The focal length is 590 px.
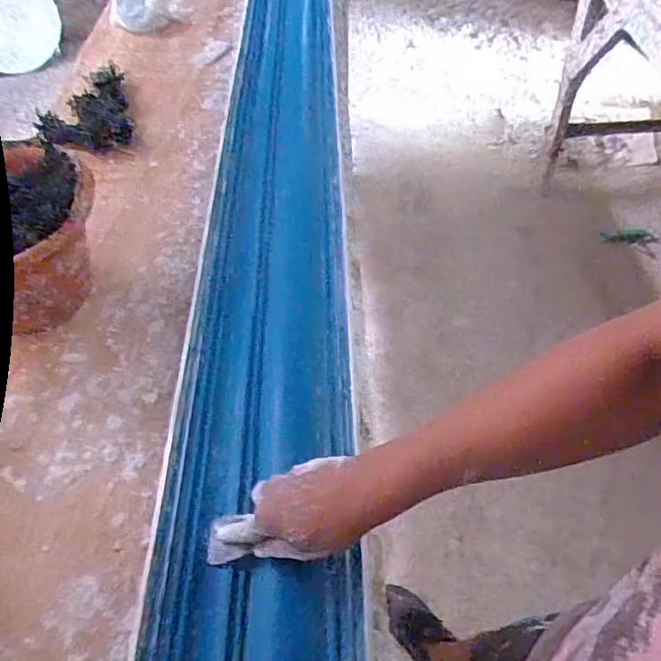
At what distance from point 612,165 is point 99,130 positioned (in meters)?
2.002

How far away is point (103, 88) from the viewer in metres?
1.188

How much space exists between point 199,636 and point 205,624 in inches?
0.39

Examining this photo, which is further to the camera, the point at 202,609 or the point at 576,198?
the point at 576,198

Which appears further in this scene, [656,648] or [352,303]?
[352,303]

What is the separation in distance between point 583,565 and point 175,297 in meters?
1.147

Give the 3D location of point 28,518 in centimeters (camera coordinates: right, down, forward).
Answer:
(-32.5, 20.2, 63.5)

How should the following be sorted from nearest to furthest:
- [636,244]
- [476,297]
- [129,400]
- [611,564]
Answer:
[129,400] < [611,564] < [476,297] < [636,244]

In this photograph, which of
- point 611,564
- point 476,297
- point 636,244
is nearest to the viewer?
point 611,564

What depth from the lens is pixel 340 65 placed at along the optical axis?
123.4 cm

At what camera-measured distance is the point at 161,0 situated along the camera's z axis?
141.4 centimetres

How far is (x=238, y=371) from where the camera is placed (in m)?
0.692

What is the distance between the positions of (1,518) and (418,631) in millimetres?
904

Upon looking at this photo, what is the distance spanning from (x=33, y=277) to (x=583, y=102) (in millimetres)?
2547

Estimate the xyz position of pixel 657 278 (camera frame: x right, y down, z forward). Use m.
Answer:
(1.113, -0.177, 2.006)

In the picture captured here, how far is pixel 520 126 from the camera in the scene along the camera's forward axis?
2643 mm

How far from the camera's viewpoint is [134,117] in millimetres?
1152

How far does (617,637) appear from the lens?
31.6 centimetres

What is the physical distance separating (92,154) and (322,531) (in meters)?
0.854

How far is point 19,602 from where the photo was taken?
1.883 feet

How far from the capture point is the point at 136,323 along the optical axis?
0.815m

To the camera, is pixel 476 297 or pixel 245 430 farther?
pixel 476 297

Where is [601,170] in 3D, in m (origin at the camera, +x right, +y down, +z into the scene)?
(1.068, -0.629, 2.323)
